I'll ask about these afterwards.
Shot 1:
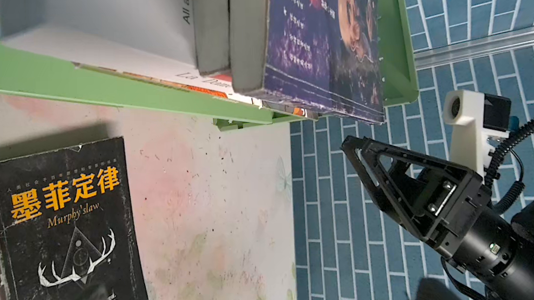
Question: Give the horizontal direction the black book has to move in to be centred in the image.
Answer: right

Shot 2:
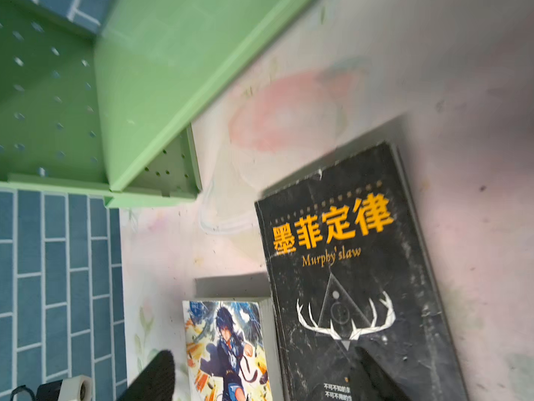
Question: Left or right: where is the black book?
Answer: right

